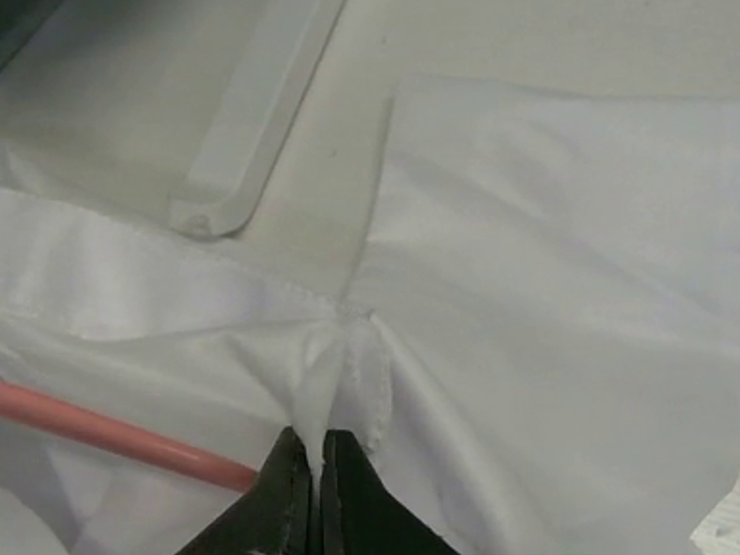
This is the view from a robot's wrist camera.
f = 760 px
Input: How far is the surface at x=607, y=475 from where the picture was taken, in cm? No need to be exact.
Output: 28 cm.
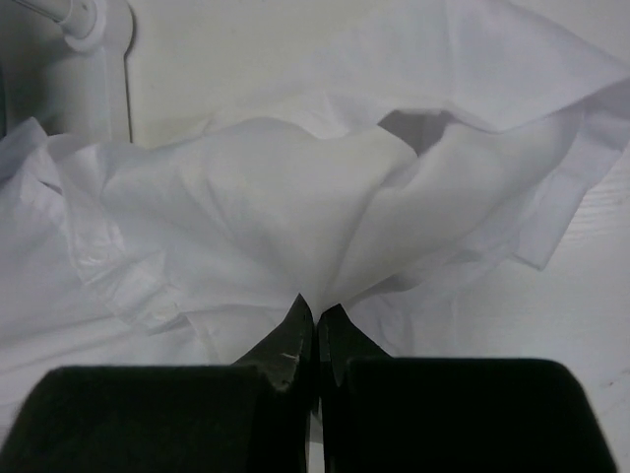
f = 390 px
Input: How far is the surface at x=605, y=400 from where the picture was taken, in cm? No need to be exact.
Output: 23 cm.
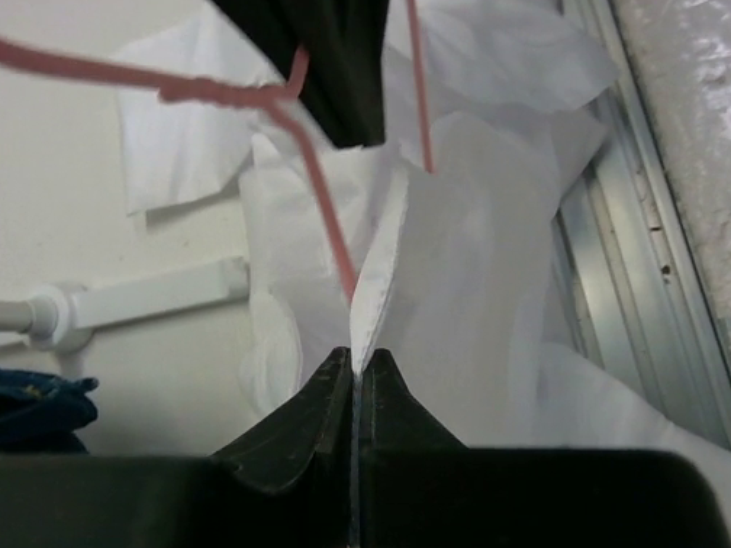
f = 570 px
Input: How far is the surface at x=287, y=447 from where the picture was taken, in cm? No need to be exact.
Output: 8 cm.
